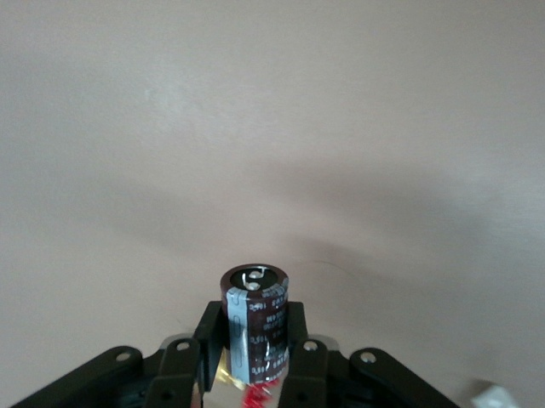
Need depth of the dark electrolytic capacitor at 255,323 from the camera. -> 13.6 cm
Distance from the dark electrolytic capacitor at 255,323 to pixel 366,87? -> 19.3 cm
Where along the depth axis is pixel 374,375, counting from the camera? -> 10.0 cm
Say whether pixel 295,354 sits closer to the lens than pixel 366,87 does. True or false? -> true
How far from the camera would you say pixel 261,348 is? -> 13.9 cm
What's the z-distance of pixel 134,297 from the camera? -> 29.4 cm
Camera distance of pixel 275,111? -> 25.6 cm
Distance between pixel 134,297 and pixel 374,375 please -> 25.1 cm
